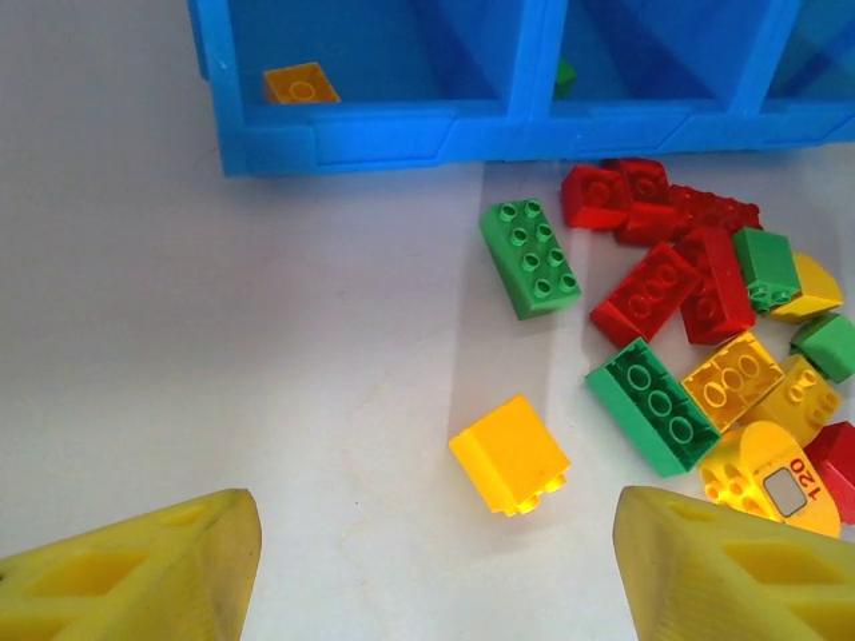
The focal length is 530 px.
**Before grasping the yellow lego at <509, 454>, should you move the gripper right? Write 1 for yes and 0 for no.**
1

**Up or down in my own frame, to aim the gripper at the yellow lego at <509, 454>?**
Down.

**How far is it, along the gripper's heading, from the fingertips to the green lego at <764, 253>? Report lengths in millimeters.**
229 mm.

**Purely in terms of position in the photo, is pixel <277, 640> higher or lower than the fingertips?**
Lower.

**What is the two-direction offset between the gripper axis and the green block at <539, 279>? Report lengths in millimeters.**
Right: 54 mm, then down: 27 mm.

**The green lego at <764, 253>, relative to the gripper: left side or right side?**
Right.

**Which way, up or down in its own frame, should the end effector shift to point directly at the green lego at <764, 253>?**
Down.

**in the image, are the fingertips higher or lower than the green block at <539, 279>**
Lower.

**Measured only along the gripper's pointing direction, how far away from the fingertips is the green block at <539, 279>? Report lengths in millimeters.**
186 mm.

